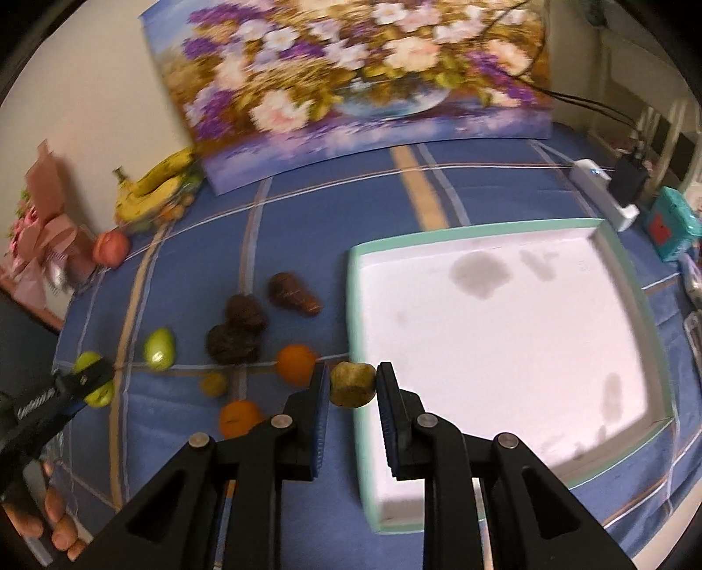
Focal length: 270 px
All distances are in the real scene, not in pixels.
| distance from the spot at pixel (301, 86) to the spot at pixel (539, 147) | 38.1 cm |
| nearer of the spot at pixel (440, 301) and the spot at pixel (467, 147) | The spot at pixel (440, 301) |
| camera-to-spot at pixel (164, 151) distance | 37.3 cm |
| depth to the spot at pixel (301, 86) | 27.7 cm |
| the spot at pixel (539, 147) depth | 30.4 cm |
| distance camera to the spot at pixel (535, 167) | 28.4 cm |
